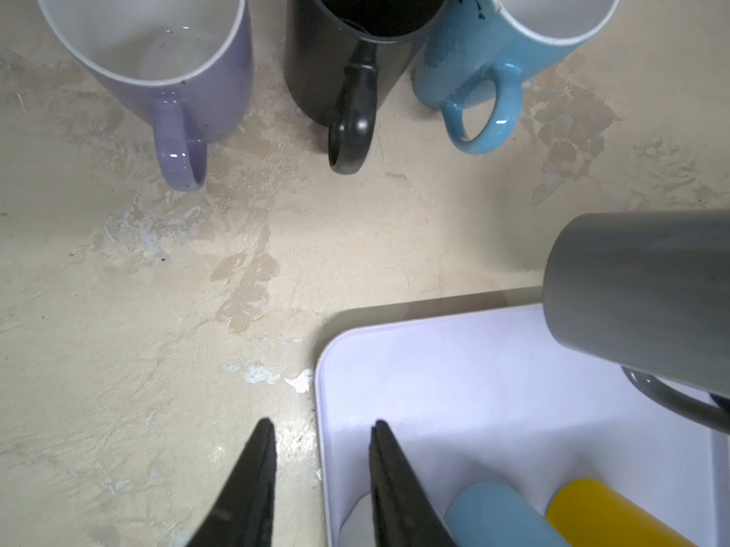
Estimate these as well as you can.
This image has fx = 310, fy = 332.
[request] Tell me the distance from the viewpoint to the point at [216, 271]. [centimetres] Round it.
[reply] Approximately 21 centimetres.
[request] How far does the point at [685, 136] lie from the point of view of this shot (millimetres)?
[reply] Approximately 324 millimetres.
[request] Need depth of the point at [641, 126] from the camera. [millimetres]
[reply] Approximately 310 millimetres.
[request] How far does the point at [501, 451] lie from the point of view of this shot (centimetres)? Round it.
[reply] Approximately 27 centimetres.
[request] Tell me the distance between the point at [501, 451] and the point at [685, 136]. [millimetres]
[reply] Approximately 327 millimetres.
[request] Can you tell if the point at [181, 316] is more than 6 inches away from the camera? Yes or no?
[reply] Yes.
